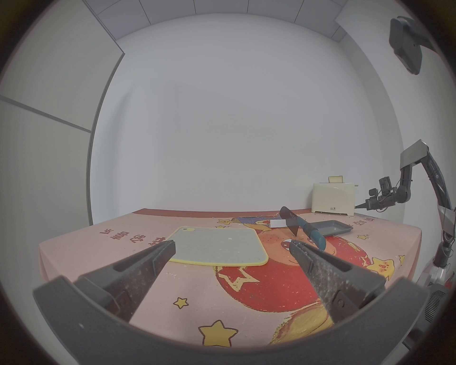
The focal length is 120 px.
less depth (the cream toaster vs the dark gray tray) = dark gray tray
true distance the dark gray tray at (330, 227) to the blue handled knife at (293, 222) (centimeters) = 17.3
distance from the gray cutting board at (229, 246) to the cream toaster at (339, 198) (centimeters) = 58.1
